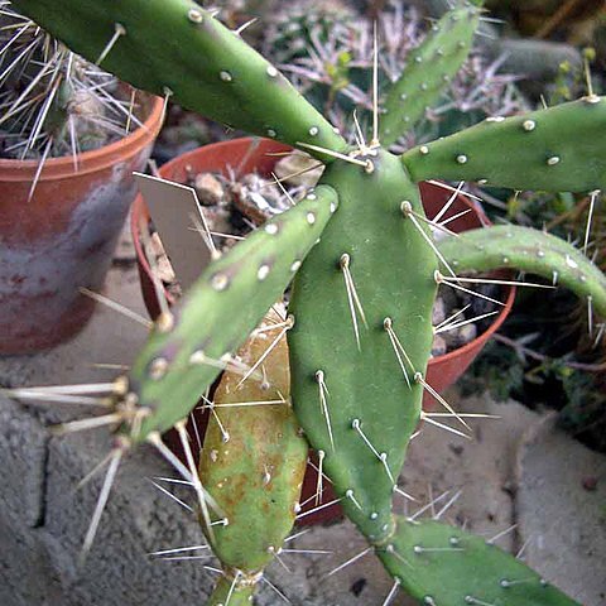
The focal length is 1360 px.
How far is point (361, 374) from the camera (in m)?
0.43
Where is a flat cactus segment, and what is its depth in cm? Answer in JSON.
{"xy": [341, 309], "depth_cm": 42.0}
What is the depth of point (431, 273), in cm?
41.8
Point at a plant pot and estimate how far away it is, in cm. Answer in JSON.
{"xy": [264, 164], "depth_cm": 59.5}
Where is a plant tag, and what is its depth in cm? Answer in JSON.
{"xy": [178, 225], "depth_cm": 46.7}
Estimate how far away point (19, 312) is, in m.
0.55
